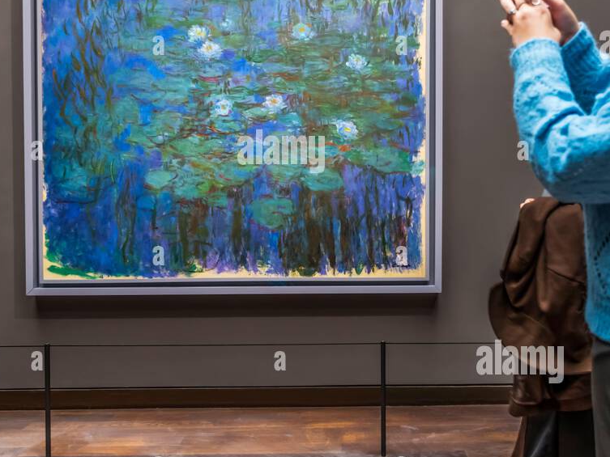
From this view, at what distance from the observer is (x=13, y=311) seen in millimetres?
3908

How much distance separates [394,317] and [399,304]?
9 centimetres

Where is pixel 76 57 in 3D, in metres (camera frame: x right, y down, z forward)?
(-1.34, -1.00, 3.71)

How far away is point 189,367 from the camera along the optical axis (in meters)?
3.99

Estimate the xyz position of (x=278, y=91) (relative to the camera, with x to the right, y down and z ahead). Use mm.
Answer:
(-161, -817, 3823)

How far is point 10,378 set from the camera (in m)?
3.95

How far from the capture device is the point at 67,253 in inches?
151

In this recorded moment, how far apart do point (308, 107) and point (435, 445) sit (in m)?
2.01

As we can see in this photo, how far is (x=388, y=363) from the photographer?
4.07 metres

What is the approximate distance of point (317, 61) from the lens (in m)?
3.83

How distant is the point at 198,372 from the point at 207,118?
5.07 feet

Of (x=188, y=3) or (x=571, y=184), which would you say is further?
(x=188, y=3)

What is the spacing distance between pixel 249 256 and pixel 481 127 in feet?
5.42

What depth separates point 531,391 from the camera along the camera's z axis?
2.44 m

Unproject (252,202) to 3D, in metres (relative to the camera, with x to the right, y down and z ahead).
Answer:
(-0.32, -0.16, 3.89)

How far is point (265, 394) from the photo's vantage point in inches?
159

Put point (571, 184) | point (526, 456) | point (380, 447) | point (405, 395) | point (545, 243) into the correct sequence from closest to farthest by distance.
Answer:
point (571, 184) → point (545, 243) → point (526, 456) → point (380, 447) → point (405, 395)

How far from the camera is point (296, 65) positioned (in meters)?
3.83

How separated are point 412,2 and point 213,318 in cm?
226

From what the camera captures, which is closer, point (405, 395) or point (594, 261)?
point (594, 261)

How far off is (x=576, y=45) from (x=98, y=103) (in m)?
2.99

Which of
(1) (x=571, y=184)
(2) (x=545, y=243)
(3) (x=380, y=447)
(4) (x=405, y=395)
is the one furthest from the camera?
(4) (x=405, y=395)
